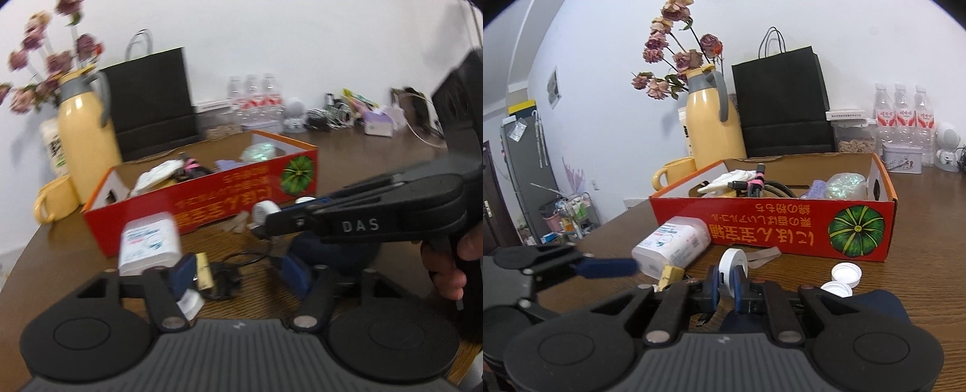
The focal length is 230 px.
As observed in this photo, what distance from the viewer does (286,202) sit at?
0.32m

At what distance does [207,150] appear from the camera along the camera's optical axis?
475mm

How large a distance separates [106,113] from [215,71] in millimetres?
415

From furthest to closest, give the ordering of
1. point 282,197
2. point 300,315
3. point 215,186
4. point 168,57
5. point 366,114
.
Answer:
point 366,114 > point 168,57 > point 282,197 > point 215,186 > point 300,315

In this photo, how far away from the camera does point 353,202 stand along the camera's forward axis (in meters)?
0.11

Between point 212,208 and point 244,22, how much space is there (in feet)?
2.35

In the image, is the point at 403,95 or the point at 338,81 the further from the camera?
the point at 403,95

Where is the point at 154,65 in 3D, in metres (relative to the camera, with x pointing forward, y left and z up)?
(0.498, 0.233, 0.369)

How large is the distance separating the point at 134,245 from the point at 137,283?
0.13 metres

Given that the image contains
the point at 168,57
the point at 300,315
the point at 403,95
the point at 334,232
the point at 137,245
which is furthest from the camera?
the point at 403,95

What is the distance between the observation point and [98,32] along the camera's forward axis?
0.46 meters

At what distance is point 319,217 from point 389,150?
526mm

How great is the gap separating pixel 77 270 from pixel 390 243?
391 mm

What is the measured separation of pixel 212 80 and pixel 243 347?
2.503 ft

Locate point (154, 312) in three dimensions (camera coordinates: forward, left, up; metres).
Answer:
(0.064, 0.028, -0.036)

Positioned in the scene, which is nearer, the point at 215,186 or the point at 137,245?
the point at 137,245

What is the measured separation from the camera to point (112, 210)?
23.1 centimetres

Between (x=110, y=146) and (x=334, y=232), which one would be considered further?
(x=110, y=146)

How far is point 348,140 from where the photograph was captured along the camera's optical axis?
1.963 feet

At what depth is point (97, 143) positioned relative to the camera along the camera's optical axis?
16.00 inches

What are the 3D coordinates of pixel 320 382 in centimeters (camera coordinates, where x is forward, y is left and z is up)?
(3.6, -1.8, -4.0)

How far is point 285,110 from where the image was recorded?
0.74m

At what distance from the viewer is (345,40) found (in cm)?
73.6
